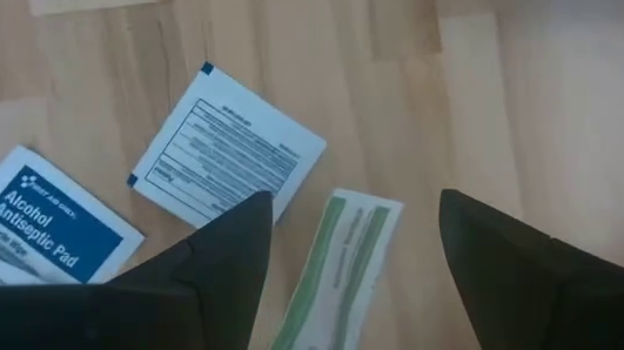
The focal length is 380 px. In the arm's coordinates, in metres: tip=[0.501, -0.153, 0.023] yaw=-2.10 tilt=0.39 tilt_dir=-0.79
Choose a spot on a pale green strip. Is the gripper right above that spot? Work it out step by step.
Pale green strip: at (339, 268)
Where the gripper would land: (344, 193)
Offset right in the picture ≈ -0.003 m
Offset up in the picture ≈ -0.027 m
Picture right, in the arm's axes = (cos(yaw), sin(yaw)) = (cos(-2.10), sin(-2.10)) = (-0.505, -0.863)
Picture up, in the arm's axes = (-sin(yaw), cos(yaw)) = (0.863, -0.505)
Move = offset right × picture right + offset up × picture up = -0.003 × (-0.505, -0.863) + (-0.027) × (0.863, -0.505) = (-0.022, 0.016) m
New position = tip + move = (0.501, -0.153) + (-0.022, 0.016) = (0.479, -0.137) m
Length of the move = √((-0.022)² + 0.016²) = 0.027 m
Lined up (within 0.02 m)? 0.027 ≥ 0.02, so no
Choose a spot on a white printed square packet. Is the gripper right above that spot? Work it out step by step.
White printed square packet: at (229, 162)
Where the gripper would land: (344, 193)
Offset right in the picture ≈ -0.040 m
Offset up in the picture ≈ 0.011 m
Picture right, in the arm's axes = (cos(yaw), sin(yaw)) = (cos(-2.10), sin(-2.10)) = (-0.505, -0.863)
Picture up, in the arm's axes = (-sin(yaw), cos(yaw)) = (0.863, -0.505)
Move = offset right × picture right + offset up × picture up = -0.040 × (-0.505, -0.863) + 0.011 × (0.863, -0.505) = (0.030, 0.029) m
New position = tip + move = (0.501, -0.153) + (0.030, 0.029) = (0.531, -0.124) m
Length of the move = √(0.030² + 0.029²) = 0.042 m
Lined up (within 0.02 m)? 0.042 ≥ 0.02, so no
